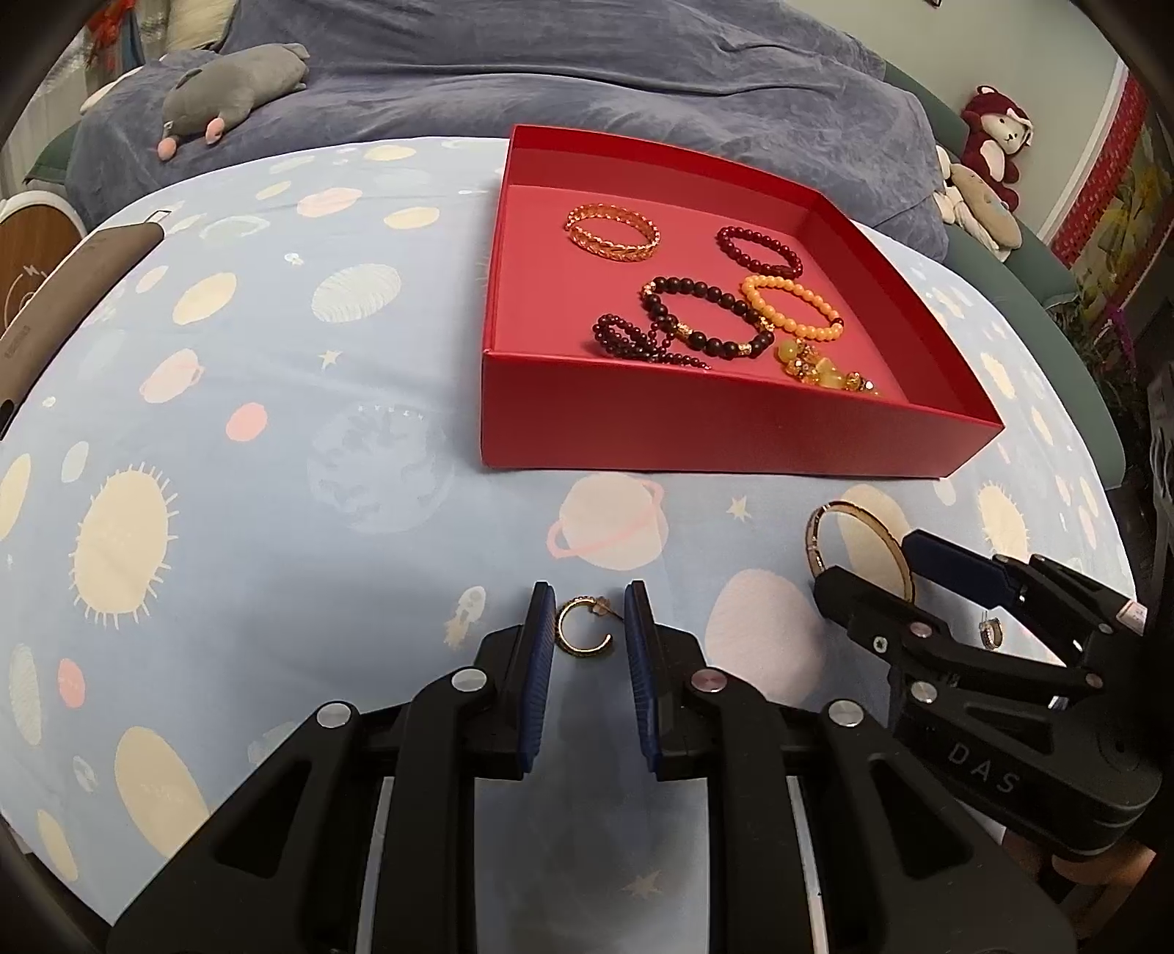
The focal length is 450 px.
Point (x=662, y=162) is 3.4 cm above the table.
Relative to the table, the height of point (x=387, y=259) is 0.0 cm.
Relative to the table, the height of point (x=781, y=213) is 1.9 cm.
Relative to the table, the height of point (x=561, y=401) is 3.7 cm.
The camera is 12.9 cm above the table.
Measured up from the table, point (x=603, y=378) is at 4.7 cm.
